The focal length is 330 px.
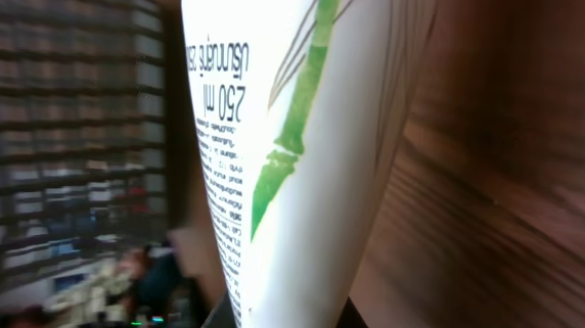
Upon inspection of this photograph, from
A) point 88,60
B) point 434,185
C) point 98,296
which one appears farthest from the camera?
point 98,296

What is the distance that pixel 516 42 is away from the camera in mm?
106

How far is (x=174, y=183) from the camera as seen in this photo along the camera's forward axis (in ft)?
1.551

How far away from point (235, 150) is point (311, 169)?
16 mm

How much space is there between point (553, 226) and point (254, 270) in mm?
94

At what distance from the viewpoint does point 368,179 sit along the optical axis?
6.8 cm

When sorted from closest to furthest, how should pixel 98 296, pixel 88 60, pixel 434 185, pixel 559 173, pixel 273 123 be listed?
pixel 273 123 → pixel 559 173 → pixel 434 185 → pixel 88 60 → pixel 98 296

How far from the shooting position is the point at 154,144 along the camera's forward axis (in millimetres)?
440

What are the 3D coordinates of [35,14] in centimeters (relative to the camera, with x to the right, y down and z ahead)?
(-26.6, -15.5, 33.3)

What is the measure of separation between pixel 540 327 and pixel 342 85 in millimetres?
109

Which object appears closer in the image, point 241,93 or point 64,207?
point 241,93

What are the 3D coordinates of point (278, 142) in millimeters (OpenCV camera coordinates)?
(-3, -4, 64)

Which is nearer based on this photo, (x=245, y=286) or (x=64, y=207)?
(x=245, y=286)

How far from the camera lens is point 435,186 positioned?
0.444 feet

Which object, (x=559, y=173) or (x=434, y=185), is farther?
(x=434, y=185)

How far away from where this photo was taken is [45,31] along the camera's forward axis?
34.0 centimetres

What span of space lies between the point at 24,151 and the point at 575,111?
45.4 cm

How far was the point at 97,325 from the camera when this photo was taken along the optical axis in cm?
155.8

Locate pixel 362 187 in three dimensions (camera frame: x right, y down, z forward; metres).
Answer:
(0.014, 0.005, 0.068)

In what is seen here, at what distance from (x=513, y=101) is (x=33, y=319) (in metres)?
2.303

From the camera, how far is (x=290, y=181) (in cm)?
6.4

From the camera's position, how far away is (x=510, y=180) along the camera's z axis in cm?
11.1
